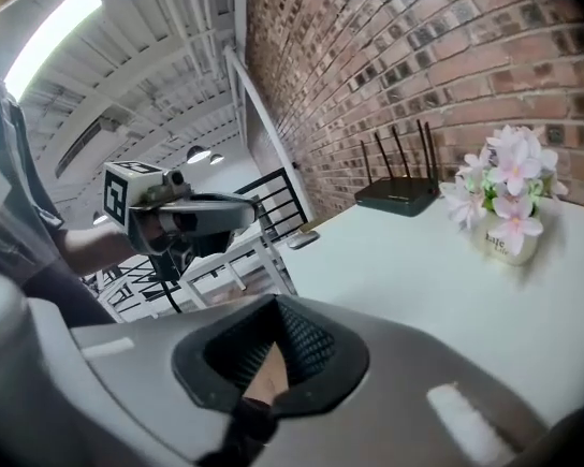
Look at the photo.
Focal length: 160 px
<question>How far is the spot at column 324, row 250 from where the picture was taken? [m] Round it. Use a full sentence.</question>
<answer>The z-distance from the camera to the spot at column 324, row 250 is 0.4 m.</answer>
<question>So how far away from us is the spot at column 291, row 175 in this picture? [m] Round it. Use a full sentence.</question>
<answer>The estimated depth of the spot at column 291, row 175 from the camera is 1.7 m.</answer>
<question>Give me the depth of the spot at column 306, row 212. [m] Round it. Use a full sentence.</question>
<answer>From the viewpoint of this photo, the spot at column 306, row 212 is 1.9 m away.</answer>
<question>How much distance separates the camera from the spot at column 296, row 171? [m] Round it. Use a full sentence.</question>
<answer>From where the picture was taken, the spot at column 296, row 171 is about 1.8 m away.</answer>
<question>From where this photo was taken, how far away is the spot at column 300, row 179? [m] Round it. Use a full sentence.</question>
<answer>Relative to the camera, the spot at column 300, row 179 sits at a depth of 1.8 m.</answer>
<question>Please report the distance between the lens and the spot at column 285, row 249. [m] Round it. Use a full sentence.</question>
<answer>From where the picture was taken, the spot at column 285, row 249 is about 0.5 m away.</answer>
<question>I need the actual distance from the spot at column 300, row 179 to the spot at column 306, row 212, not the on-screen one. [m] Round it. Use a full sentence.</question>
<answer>The 3D distance between the spot at column 300, row 179 and the spot at column 306, row 212 comes to 0.4 m.</answer>
